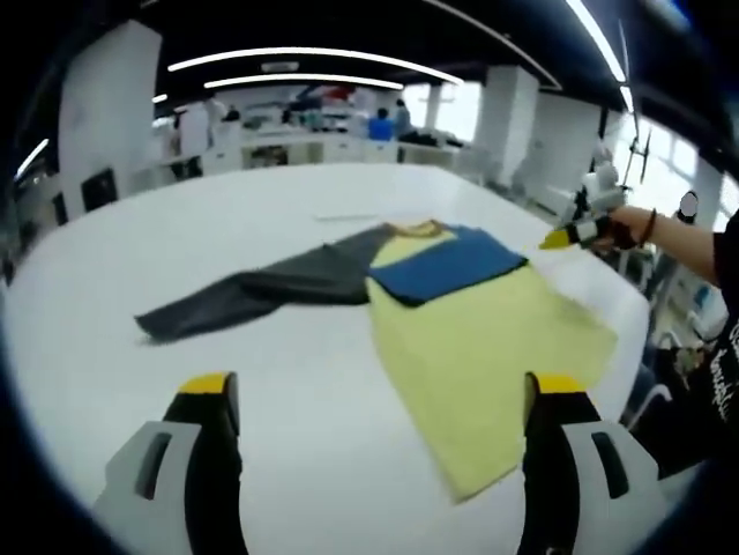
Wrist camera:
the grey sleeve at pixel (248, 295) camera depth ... 0.267 metres
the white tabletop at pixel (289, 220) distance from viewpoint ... 0.470 metres
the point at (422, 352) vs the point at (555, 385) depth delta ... 0.167 metres
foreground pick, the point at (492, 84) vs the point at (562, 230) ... The point at (562, 230)
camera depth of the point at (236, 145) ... 1.670 metres
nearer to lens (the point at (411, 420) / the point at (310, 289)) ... The point at (411, 420)
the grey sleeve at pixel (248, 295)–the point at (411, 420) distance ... 0.226 metres
